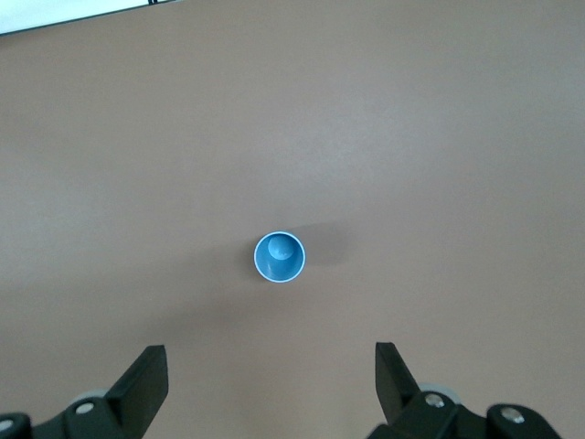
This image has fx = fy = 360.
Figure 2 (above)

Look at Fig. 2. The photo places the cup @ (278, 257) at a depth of 0.630 m.
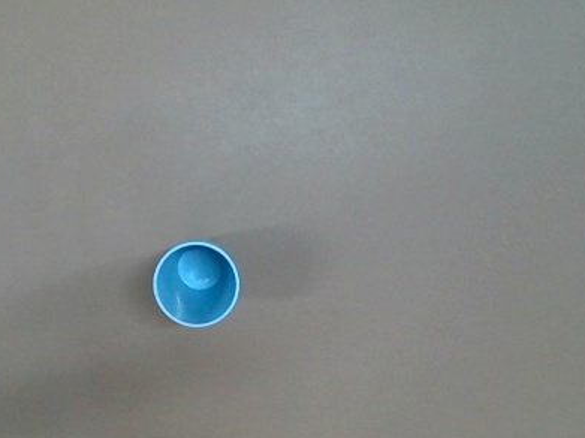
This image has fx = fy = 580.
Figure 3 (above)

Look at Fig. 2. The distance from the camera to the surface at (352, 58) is 0.606 m.
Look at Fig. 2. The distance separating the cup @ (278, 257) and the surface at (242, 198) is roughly 0.122 m.
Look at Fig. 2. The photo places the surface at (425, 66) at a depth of 0.606 m.
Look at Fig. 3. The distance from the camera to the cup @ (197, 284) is 0.603 m.
